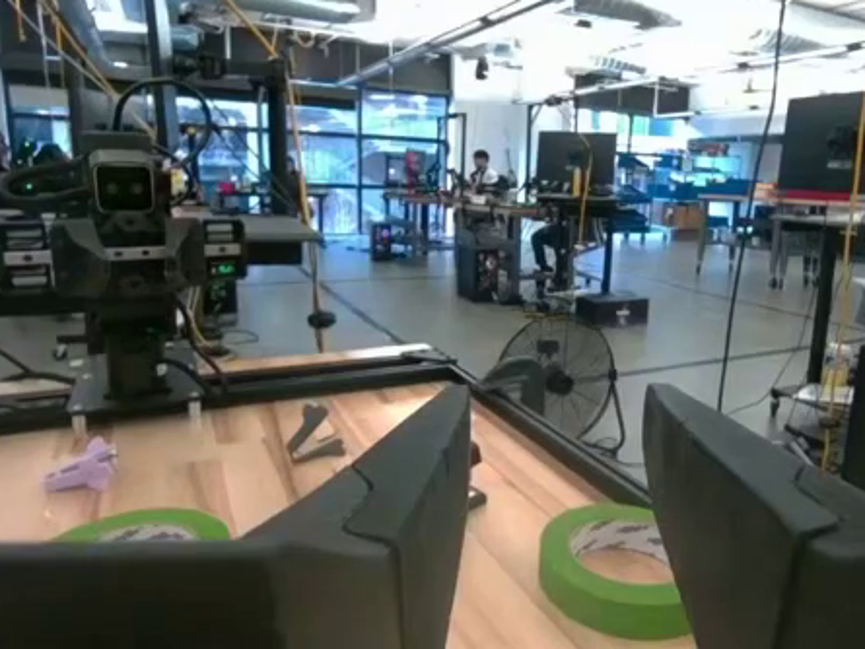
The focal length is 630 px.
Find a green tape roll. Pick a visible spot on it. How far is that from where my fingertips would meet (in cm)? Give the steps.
Where the fingertips would meet: pixel (562, 410), depth ≈ 10.9 cm
Green tape roll: pixel (150, 523), depth ≈ 43.7 cm
Ahead = object depth − fingertip depth = 43.7 − 10.9 = 32.8 cm
Right of the fingertips ≈ -25.5 cm
Down from the fingertips ≈ 13.5 cm
Distance = √(ahead² + right² + down²) = √(32.8² + (-25.5)² + 13.5²) = 43.7 cm
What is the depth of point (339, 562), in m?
0.043
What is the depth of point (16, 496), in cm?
50.7
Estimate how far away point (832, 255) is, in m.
2.929
